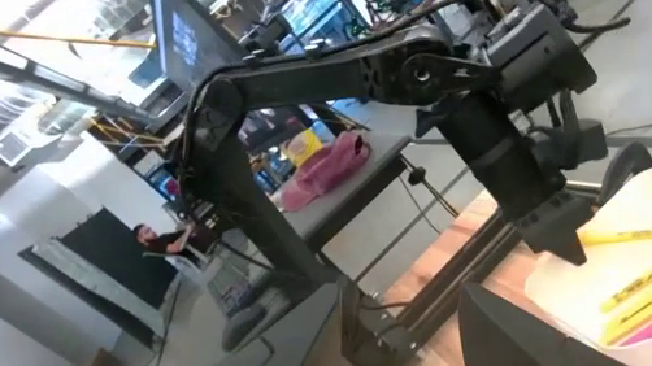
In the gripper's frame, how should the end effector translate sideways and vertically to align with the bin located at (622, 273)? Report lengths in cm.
It's 27.1 cm to the right and 14.9 cm down in the gripper's frame.
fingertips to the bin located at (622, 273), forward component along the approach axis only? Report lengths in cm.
About 31.6 cm.
